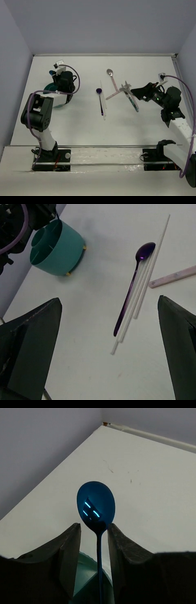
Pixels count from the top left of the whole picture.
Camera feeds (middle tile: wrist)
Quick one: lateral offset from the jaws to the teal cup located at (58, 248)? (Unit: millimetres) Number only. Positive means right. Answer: -140
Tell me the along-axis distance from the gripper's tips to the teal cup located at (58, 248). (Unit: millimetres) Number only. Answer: 306
